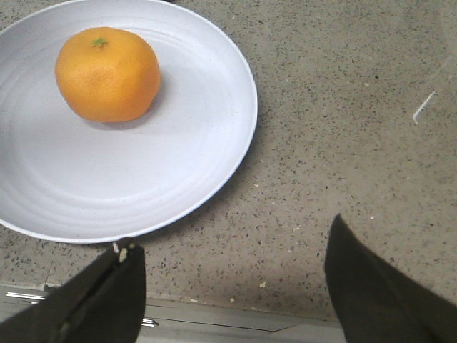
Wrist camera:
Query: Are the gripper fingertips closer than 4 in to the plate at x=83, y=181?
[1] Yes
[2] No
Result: [2]
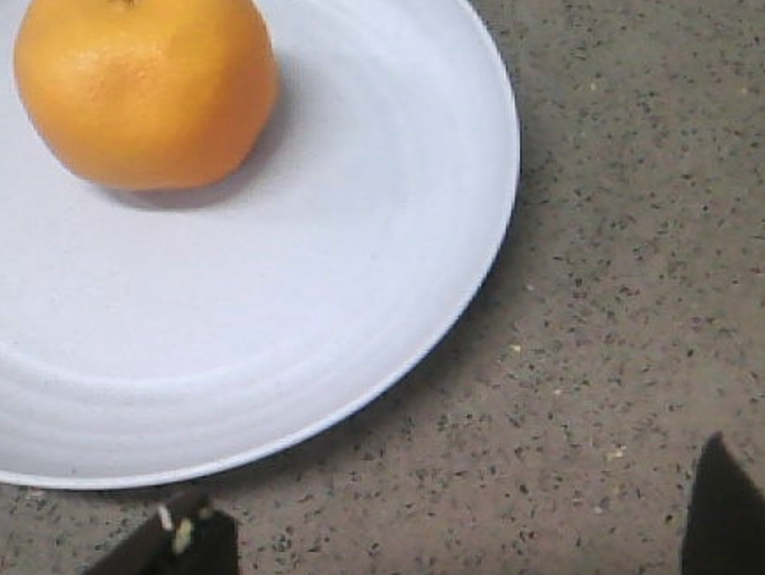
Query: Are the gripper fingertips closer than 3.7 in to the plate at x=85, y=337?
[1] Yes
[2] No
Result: [2]
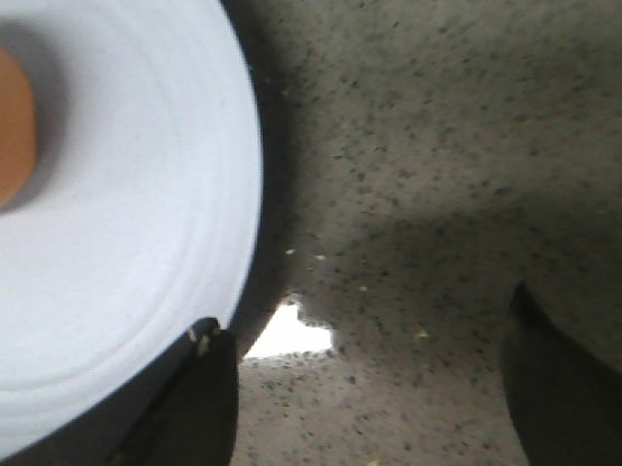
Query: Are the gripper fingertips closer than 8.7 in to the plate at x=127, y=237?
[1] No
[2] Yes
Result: [2]
